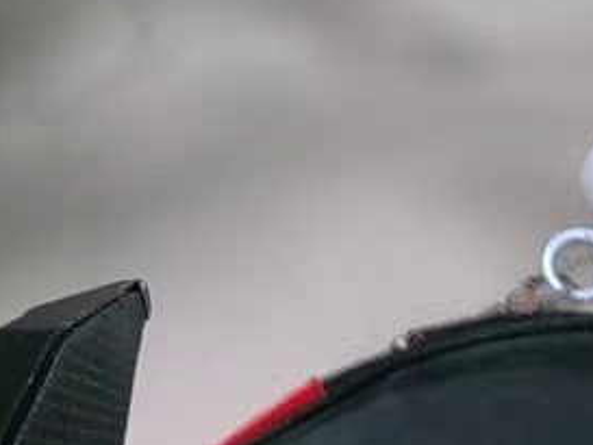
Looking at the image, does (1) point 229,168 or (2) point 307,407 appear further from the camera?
(1) point 229,168

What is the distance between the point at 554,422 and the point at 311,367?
6.9 cm

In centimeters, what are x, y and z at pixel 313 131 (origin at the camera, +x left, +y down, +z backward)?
(-0.7, -3.3, -31.1)

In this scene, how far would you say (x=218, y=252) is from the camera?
279 millimetres

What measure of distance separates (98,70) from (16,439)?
308mm

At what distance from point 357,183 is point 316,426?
0.09 metres

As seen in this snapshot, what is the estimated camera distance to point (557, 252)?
25.7 cm

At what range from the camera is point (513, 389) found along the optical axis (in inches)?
8.81

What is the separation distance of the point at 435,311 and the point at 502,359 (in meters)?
0.03

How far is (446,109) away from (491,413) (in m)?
0.12

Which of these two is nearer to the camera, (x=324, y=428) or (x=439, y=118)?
(x=324, y=428)

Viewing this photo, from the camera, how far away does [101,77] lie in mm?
355

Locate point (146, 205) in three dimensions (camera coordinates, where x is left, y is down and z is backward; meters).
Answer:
(0.052, -0.006, -0.301)

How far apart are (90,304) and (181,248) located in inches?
7.62

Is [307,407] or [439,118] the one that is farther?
[439,118]

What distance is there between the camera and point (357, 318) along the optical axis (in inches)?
10.01

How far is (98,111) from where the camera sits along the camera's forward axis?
34.0 centimetres

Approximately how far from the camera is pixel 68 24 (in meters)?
0.38

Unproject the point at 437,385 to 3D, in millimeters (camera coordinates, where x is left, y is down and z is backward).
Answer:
(-38, 44, -229)

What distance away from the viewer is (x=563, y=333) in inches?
9.09

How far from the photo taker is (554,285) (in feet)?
0.82
